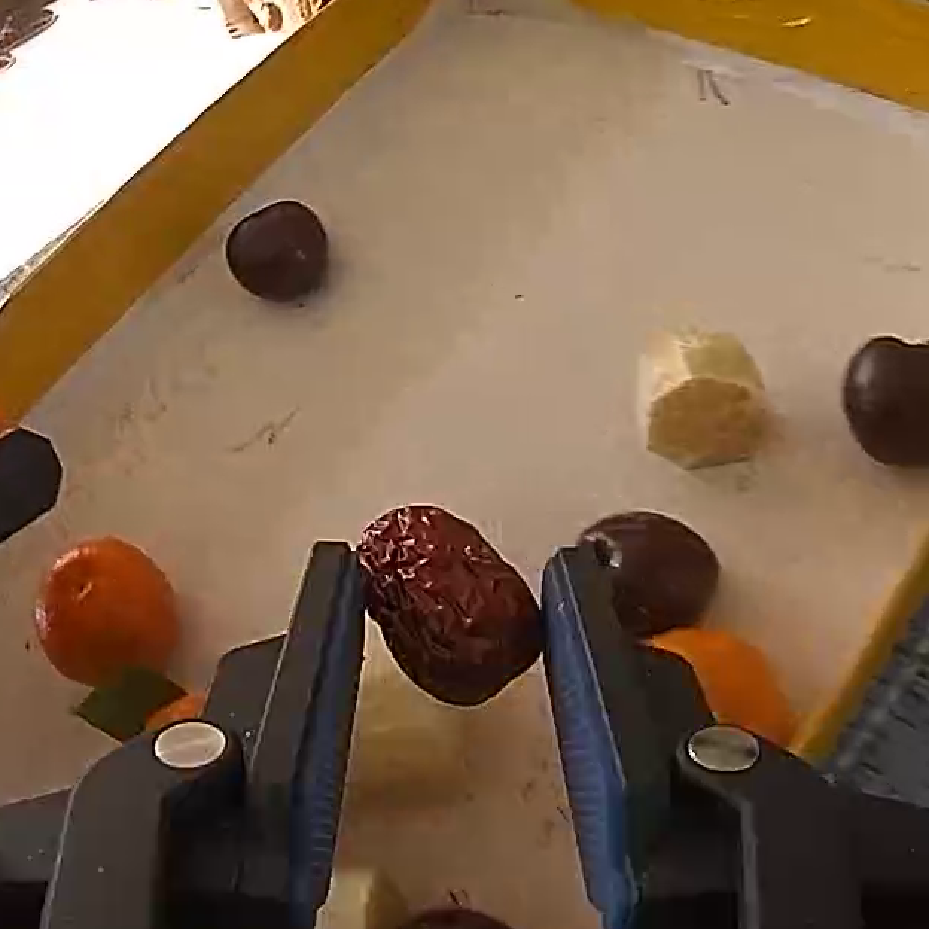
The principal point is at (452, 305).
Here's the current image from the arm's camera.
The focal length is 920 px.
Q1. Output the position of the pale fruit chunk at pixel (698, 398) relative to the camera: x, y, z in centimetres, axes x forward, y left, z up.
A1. (18.2, -5.2, -1.3)

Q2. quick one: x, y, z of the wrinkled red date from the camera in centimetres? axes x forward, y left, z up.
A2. (11.5, -0.1, -3.5)

